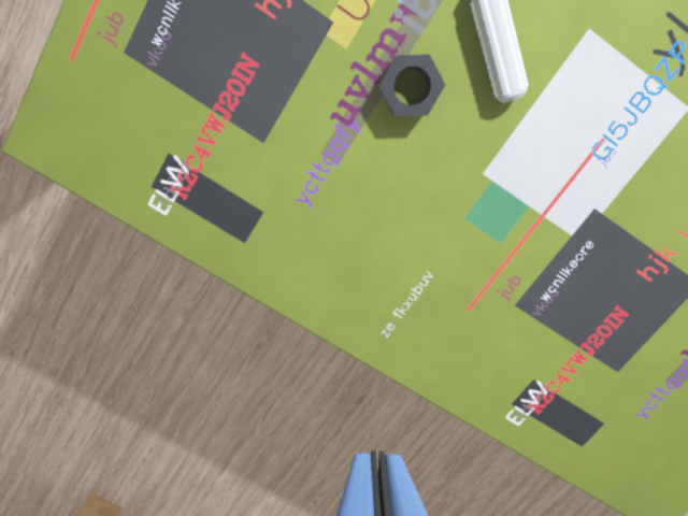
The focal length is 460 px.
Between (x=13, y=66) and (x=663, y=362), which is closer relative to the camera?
(x=663, y=362)

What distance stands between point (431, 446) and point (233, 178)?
108.8 centimetres

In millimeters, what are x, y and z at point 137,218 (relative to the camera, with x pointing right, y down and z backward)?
(-161, -31, -361)

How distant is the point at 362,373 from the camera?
3.822 feet

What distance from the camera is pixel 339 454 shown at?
1.238 metres

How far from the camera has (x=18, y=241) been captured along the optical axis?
106.9 centimetres

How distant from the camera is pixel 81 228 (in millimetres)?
1058

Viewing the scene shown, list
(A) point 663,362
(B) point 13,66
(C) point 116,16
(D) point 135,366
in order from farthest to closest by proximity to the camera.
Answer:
1. (D) point 135,366
2. (B) point 13,66
3. (A) point 663,362
4. (C) point 116,16

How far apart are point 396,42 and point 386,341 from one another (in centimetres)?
23.0

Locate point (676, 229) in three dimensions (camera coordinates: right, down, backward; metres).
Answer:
(0.258, -0.022, -0.360)

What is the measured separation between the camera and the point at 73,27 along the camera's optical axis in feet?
1.052

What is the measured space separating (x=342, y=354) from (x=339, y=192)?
0.846 m

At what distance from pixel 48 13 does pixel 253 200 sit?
2.926ft

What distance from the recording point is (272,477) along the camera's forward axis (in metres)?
1.263

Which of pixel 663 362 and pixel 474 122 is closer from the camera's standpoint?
pixel 474 122

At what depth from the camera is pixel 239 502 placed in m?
1.289

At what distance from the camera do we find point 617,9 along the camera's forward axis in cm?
31.5

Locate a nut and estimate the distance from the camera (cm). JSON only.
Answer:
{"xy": [427, 73], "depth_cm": 31.0}
